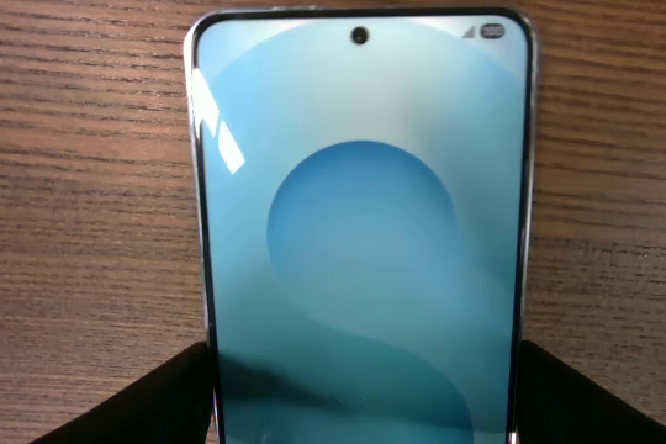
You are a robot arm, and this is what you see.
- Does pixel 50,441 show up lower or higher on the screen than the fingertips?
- Pixel 50,441 is lower in the photo.
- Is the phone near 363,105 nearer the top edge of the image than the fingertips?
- Yes.
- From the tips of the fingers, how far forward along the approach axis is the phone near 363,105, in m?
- About 0.011 meters, forward only.
